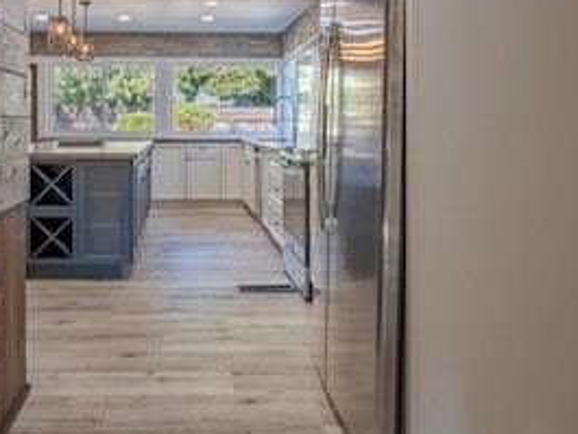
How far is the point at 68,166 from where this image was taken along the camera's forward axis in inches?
177

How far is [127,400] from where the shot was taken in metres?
2.76

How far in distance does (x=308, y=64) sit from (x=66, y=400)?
15.5 ft

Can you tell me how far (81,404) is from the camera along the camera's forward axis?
2.69m

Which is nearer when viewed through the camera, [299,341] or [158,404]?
[158,404]

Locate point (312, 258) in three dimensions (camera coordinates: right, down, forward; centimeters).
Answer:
(11, 23, 402)

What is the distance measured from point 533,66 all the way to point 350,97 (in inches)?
24.6

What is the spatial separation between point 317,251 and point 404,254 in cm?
135

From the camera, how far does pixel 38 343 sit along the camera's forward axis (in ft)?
10.9

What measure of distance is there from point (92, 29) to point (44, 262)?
4487mm

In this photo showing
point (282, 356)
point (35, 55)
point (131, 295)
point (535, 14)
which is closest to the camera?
point (535, 14)

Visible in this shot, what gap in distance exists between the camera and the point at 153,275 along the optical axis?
4785 millimetres

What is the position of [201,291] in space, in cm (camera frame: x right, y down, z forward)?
(-62, 49, 445)

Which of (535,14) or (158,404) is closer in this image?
(535,14)

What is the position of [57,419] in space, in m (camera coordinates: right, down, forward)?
(-0.92, 0.79, 2.55)

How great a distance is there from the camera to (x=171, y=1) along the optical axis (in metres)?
5.73

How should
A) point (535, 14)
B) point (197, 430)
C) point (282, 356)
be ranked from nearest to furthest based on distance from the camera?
1. point (535, 14)
2. point (197, 430)
3. point (282, 356)

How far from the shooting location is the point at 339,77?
2.53 meters

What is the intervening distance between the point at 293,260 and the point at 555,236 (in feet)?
8.73

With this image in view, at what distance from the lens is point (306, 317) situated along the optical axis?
3980 millimetres

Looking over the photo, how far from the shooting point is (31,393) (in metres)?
2.74

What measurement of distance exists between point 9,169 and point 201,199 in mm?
6397
